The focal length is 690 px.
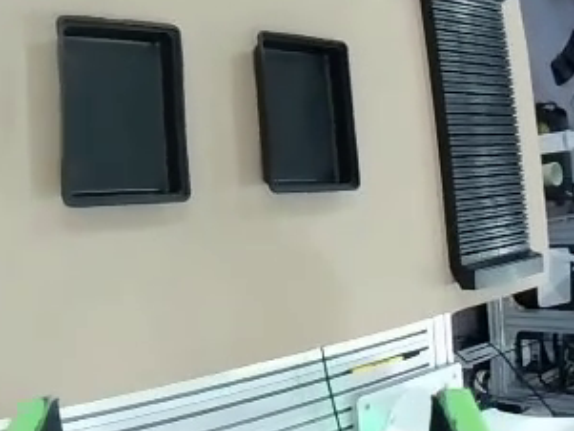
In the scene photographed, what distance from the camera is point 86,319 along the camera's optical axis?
671 mm

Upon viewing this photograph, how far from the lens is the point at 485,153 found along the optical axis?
1019mm

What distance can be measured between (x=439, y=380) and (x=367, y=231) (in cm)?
40.5

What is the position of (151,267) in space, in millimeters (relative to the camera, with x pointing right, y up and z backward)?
(-142, -56, -715)

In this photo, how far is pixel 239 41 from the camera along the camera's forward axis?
0.791m

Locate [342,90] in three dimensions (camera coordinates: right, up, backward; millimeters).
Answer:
(70, 156, -855)

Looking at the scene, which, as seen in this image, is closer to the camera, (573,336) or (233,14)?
(233,14)

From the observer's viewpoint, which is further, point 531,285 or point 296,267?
point 531,285

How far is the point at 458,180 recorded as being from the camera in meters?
0.980

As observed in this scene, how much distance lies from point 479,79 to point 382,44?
0.616 ft

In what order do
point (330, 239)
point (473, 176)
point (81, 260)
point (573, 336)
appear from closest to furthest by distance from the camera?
point (81, 260) → point (330, 239) → point (473, 176) → point (573, 336)

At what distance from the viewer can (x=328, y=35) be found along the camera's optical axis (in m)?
0.875

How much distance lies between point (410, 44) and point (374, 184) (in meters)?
0.221

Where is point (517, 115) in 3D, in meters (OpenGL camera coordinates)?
(0.390, 0.166, -1.111)

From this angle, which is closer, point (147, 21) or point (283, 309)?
point (147, 21)

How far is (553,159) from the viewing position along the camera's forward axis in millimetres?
2628

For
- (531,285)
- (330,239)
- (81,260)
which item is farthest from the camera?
(531,285)

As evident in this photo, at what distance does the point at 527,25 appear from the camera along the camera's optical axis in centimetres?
273.6

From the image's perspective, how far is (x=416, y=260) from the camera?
95.0 cm

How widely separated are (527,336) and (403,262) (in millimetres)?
1503

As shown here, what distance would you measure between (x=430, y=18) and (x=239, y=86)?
1.165ft

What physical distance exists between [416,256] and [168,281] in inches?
14.97

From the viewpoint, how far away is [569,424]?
91.6cm
